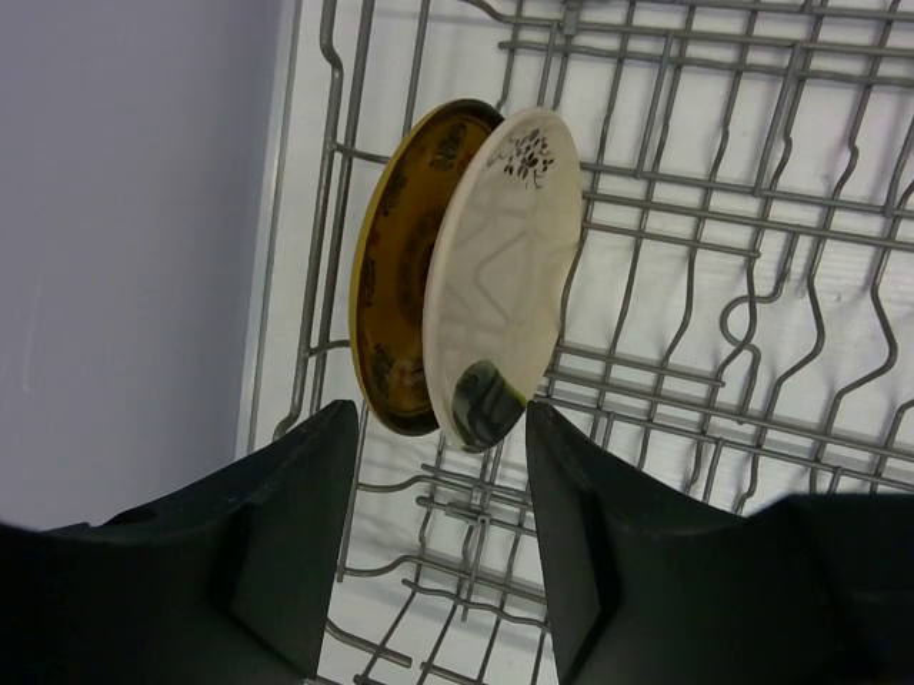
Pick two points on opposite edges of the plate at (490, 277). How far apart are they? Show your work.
Physical span ≈ 13.4 cm
Opposite edges: (462, 447), (536, 109)
Apparent span = √((536 - 462)² + (447 - 109)²) = 346 px
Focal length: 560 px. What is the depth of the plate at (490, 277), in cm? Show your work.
Depth = focal length · physical span / apparent span = 560 · 13.4 / 346 = 21.7 cm
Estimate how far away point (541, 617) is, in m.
0.348
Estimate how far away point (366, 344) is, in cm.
21.1
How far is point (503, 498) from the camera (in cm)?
34.1
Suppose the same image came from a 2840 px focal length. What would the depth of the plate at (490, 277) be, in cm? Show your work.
Depth = focal length · physical span / apparent span = 2840 · 13.4 / 346 = 110.0 cm
